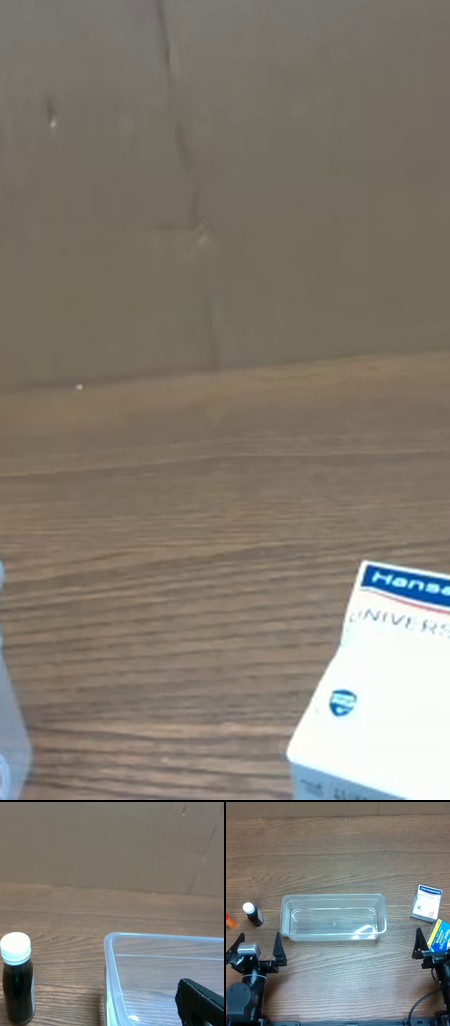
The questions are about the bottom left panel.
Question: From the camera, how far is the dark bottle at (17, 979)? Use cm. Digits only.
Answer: 18.8

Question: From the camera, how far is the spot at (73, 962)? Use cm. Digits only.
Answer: 33.2

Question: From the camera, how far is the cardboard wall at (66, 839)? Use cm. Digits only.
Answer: 53.4

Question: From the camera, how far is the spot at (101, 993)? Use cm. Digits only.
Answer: 29.1

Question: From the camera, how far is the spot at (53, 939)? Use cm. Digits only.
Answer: 37.4

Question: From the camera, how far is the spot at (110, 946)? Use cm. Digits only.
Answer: 23.0

